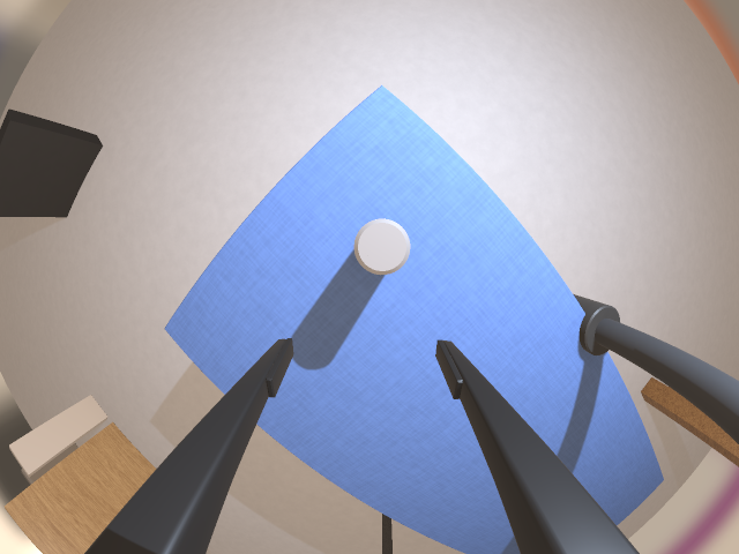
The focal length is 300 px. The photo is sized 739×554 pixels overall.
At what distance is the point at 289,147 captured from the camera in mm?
1216

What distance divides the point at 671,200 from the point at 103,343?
148.63 inches

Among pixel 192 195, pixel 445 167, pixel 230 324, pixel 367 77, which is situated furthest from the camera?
pixel 192 195

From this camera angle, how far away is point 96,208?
127.1 cm

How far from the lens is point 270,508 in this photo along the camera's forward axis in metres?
1.48

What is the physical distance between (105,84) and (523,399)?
2.67m

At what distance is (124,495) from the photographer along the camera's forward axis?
1.10m

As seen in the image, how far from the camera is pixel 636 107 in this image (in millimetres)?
1105

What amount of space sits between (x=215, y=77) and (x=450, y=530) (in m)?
2.00

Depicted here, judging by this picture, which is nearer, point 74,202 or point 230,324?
point 230,324

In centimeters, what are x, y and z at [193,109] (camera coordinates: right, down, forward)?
(-91.2, -87.0, 119.6)

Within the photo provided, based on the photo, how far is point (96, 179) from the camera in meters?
1.25

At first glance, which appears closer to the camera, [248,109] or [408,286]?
[408,286]

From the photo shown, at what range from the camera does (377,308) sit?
419mm

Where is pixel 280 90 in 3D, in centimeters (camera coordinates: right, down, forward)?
(-42.2, -87.9, 118.1)

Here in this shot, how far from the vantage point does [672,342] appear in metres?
1.27

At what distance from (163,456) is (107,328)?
3.119 ft
